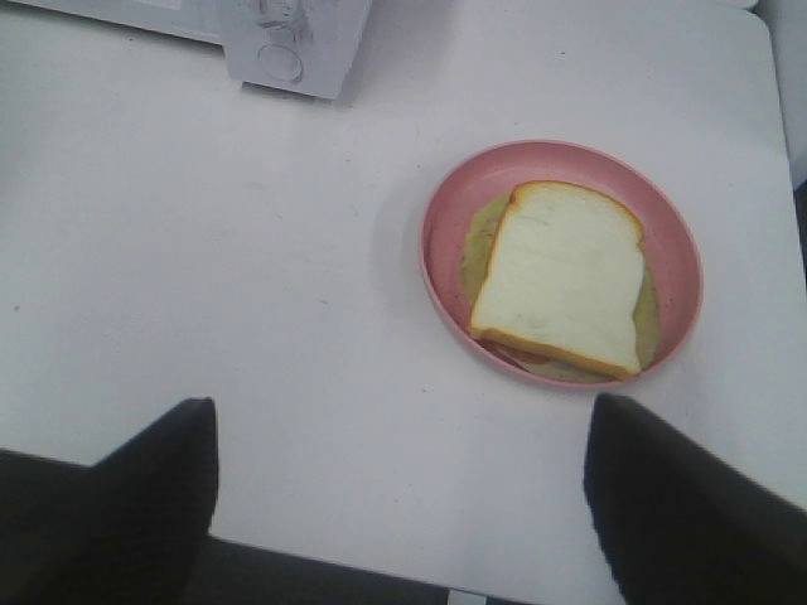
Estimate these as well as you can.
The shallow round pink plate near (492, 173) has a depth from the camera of 509 mm.
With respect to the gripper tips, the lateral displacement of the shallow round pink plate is 80 mm right.
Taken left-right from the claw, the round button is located 87 mm left.
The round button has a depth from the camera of 500 mm.
